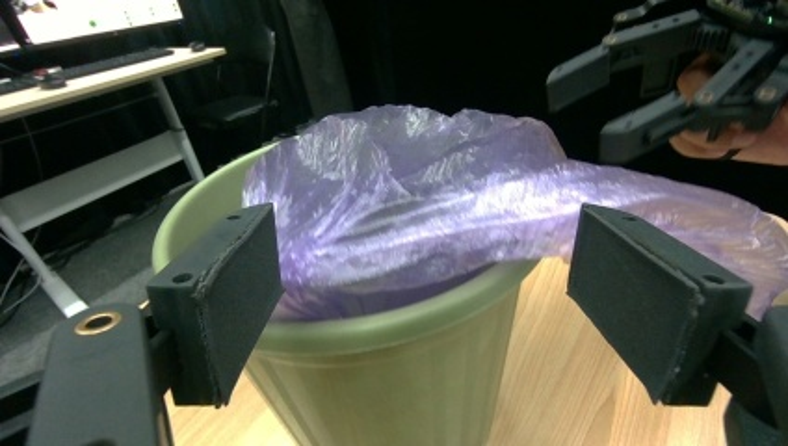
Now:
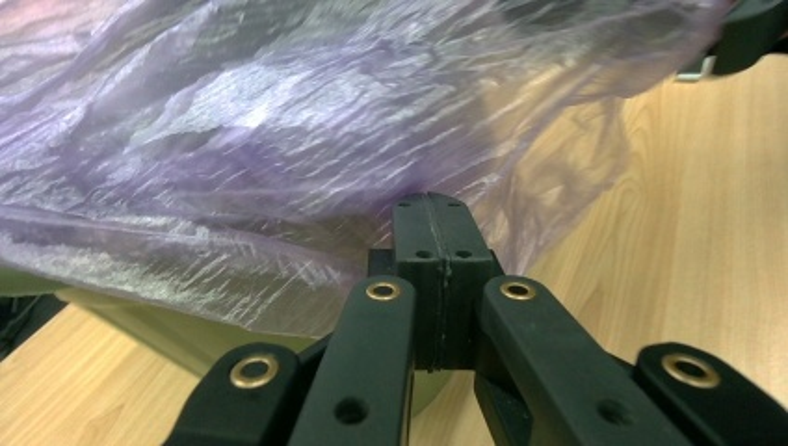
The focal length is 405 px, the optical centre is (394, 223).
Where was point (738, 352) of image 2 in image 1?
out of view
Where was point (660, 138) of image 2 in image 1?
hidden
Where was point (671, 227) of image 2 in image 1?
hidden
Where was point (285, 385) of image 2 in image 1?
on the gripper
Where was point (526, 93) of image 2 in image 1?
hidden
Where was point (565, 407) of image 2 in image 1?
on the gripper
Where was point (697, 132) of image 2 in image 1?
hidden
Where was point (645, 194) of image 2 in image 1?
hidden
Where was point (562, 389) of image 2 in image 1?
on the gripper
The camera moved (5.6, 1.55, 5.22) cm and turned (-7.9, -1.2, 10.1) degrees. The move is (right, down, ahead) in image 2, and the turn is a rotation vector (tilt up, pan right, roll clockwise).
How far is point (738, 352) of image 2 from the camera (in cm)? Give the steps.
Match in image 1: out of view, so can't triangulate
Depth ≈ 22.1 cm
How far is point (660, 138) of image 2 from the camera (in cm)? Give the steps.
Match in image 1: hidden, so can't triangulate
Depth ≈ 36.1 cm
